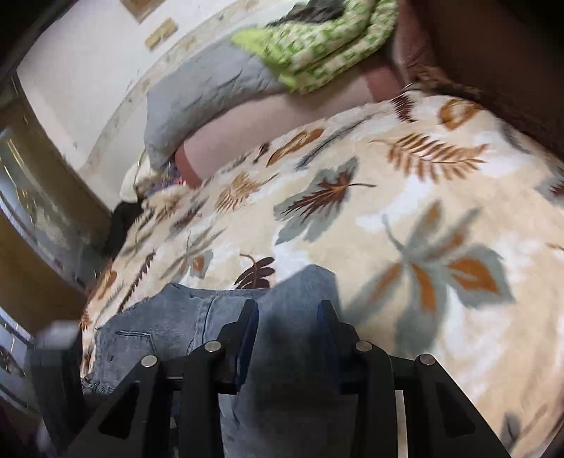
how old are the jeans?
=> Can't tell their age from a photo.
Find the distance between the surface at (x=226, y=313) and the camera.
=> 197 mm
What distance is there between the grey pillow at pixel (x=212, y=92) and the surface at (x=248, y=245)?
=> 521 mm
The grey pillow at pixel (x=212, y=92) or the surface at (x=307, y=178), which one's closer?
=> The surface at (x=307, y=178)
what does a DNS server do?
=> Translates domain names into IP addresses
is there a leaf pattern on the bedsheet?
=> Yes, it has leaves printed all over it.
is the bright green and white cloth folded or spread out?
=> It's folded up.
